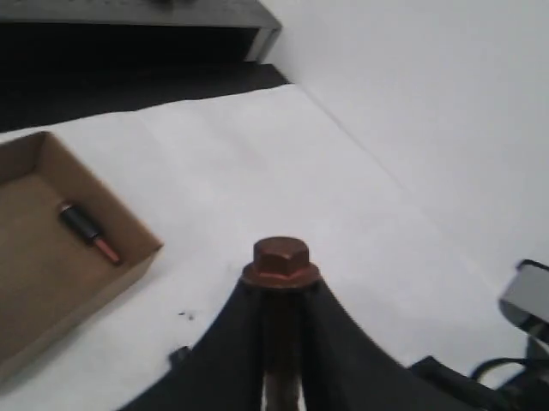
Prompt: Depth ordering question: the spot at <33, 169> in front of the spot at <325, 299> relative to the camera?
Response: no

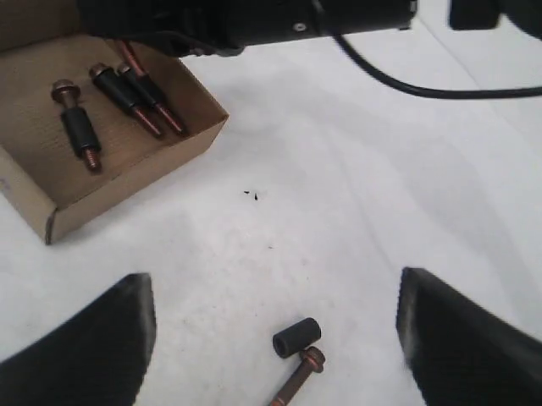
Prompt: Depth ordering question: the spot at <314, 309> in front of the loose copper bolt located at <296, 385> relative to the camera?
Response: no

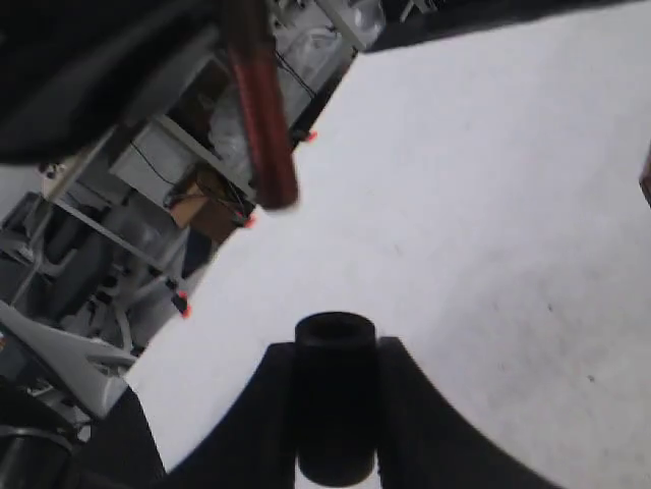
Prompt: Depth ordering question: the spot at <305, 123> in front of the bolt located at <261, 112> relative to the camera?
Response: no

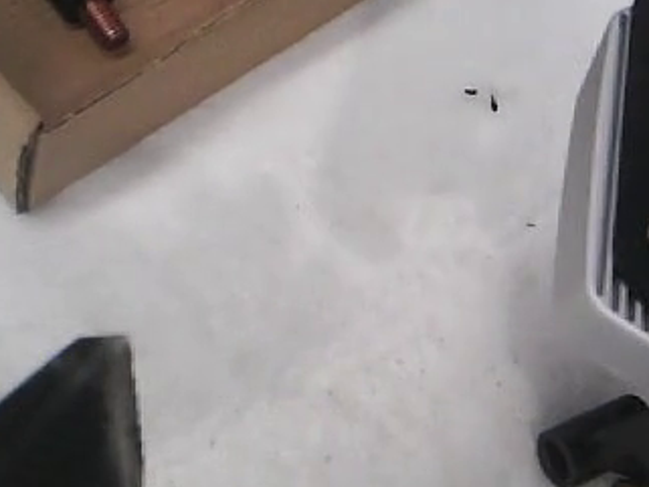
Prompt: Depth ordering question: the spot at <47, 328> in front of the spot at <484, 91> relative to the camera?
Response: yes

